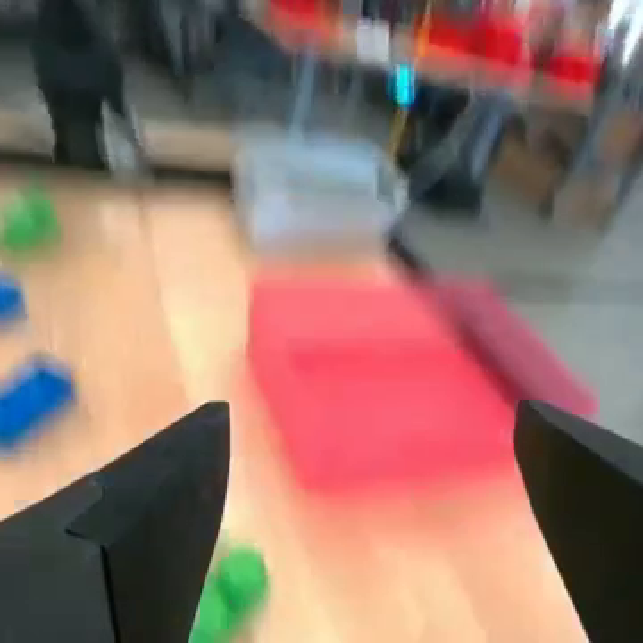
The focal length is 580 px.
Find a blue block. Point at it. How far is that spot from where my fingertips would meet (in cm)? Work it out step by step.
Where the fingertips would meet: at (371, 424), depth ≈ 10.9 cm
Blue block: at (22, 402), depth ≈ 35.4 cm
Ahead = object depth - fingertip depth = 35.4 - 10.9 = 24.5 cm
Right of the fingertips ≈ -19.0 cm
Down from the fingertips ≈ 2.9 cm
Straight-line distance = √(ahead² + right² + down²) = √(24.5² + (-19.0)² + 2.9²) = 31.1 cm
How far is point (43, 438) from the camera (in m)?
0.36
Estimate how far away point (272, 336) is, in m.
0.41
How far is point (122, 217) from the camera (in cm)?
59.6
